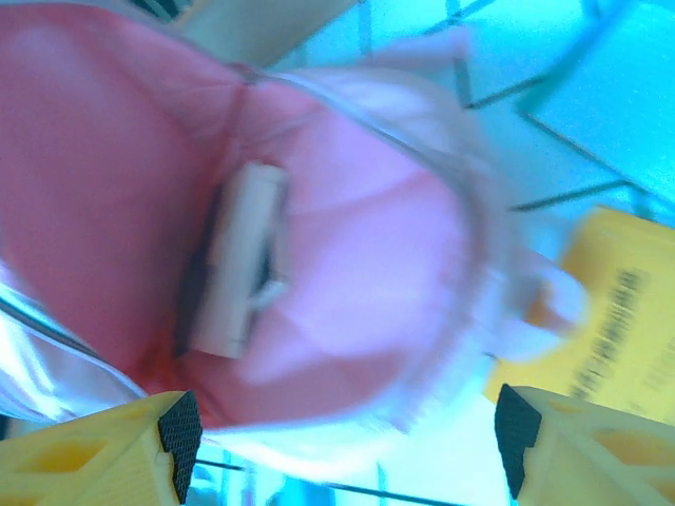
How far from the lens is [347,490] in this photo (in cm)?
33.6

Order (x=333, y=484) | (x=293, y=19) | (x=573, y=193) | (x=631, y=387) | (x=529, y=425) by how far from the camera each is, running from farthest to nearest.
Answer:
(x=293, y=19), (x=333, y=484), (x=573, y=193), (x=631, y=387), (x=529, y=425)

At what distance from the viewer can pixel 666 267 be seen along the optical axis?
22.7cm

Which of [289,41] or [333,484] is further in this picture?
[289,41]

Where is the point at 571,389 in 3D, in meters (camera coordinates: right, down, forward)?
(0.137, 0.077, 0.241)

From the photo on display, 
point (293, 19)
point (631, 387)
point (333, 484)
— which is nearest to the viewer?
point (631, 387)

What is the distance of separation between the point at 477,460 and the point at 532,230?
0.529ft

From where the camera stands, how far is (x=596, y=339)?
9.43 inches

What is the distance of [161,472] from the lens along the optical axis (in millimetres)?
76

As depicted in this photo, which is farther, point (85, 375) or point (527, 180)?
point (527, 180)

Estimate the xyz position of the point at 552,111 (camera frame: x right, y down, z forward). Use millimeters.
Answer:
(151, -103, 290)

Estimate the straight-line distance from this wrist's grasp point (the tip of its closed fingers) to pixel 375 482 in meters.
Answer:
0.269

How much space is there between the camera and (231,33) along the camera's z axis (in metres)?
0.541

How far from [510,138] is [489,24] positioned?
0.370 feet

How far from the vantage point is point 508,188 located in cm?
30.8

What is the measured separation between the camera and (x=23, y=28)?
226 millimetres

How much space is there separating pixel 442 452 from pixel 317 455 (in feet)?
0.393

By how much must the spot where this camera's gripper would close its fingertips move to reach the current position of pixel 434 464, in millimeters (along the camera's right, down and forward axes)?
(67, 113, 202)

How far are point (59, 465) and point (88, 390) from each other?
0.183 metres

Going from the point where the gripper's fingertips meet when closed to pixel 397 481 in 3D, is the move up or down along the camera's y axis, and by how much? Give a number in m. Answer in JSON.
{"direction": "down", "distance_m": 0.134}

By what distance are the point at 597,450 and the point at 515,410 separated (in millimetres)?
20

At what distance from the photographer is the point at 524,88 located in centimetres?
31.7

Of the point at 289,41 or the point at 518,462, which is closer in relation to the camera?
the point at 518,462

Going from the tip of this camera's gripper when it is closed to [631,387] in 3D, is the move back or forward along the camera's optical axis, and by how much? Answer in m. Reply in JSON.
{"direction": "forward", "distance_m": 0.131}

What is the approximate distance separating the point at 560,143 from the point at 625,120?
40 mm

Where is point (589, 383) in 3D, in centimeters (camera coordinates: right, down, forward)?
(14.4, 7.2, 23.7)

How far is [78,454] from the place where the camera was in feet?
0.229
